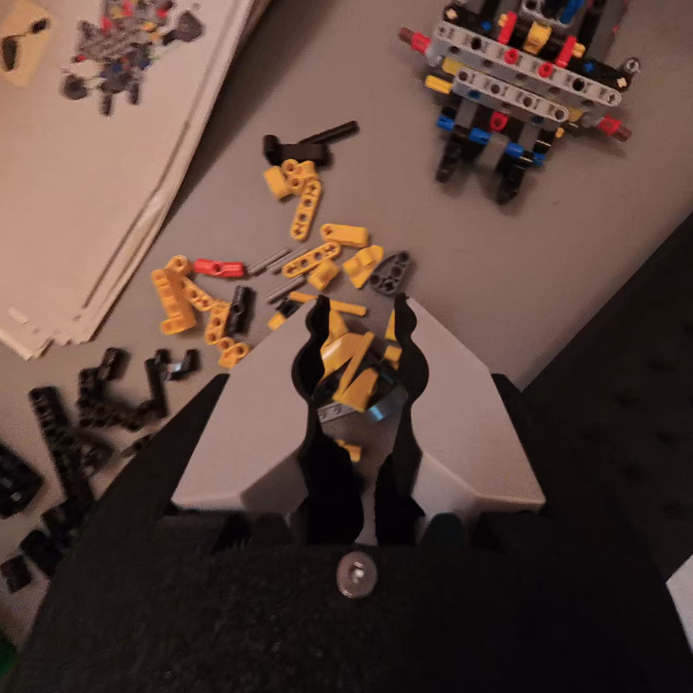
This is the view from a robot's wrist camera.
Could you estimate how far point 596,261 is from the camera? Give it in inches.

6.4in

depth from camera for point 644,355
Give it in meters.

0.142m

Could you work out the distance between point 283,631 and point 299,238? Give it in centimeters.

15.9cm

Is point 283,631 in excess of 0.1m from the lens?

No

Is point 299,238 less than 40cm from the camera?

Yes

